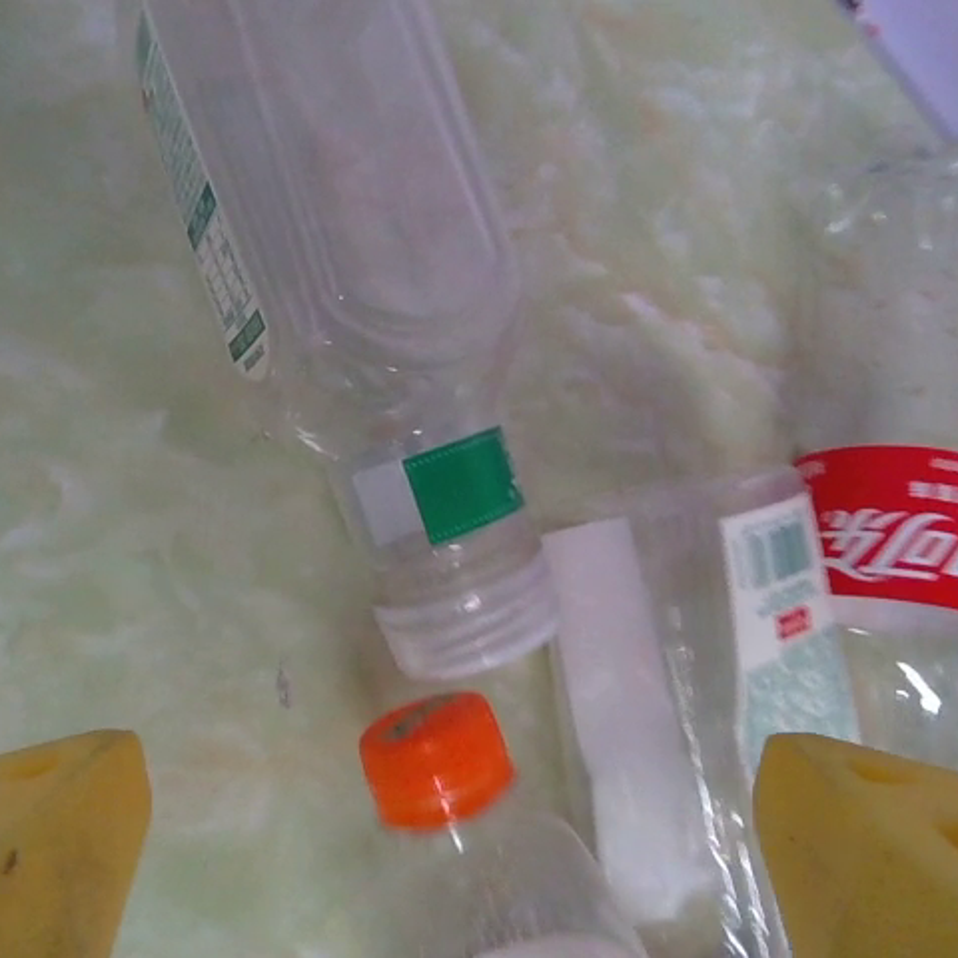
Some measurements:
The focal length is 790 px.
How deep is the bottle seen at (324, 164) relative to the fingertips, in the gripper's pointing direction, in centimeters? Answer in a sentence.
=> The forward distance from the fingertips along the tool axis to the bottle seen at (324, 164) is 9.2 cm.
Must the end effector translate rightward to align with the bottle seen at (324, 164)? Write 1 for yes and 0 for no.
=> 0
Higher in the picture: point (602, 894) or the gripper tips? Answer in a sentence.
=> The gripper tips are higher in the picture.
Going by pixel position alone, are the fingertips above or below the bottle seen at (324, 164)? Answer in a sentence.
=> In the picture, the fingertips are below the bottle seen at (324, 164).
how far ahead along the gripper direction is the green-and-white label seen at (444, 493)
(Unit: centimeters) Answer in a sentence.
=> To be level with the green-and-white label seen at (444, 493), the gripper must still advance 6.9 cm.
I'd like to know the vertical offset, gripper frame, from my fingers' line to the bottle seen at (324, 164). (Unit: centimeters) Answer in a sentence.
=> The vertical component of the bottle seen at (324, 164)'s offset from the gripper axis, in the wrist image, is 5.2 cm up.
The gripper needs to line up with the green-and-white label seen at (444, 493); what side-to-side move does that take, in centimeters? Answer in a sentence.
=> The off-center distance of the green-and-white label seen at (444, 493) from the gripper centerline is 0.2 cm left.
